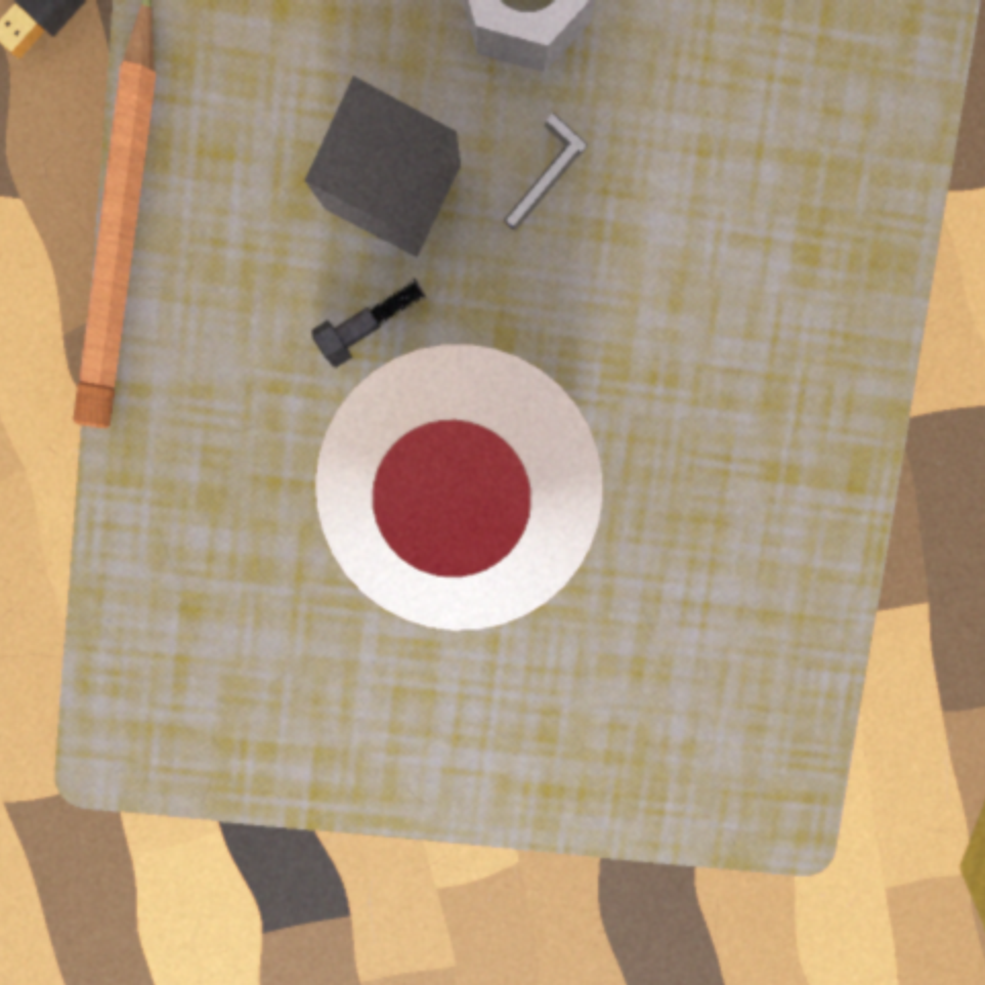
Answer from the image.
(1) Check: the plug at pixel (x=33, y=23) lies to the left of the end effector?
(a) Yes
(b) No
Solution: a
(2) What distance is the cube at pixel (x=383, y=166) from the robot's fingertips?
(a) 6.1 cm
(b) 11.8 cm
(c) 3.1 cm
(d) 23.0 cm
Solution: d
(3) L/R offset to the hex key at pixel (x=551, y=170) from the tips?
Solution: right 0.8 cm
